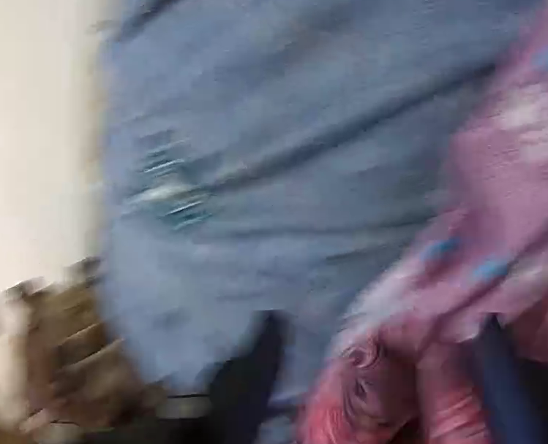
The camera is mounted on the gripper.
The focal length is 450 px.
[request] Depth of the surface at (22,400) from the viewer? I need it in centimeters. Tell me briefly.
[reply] Roughly 85.7 centimetres from the viewpoint.
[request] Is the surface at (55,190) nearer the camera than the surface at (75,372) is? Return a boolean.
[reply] false
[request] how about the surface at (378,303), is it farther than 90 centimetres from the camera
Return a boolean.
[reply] false
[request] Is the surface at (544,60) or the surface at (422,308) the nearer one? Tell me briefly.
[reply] Should be the surface at (544,60).
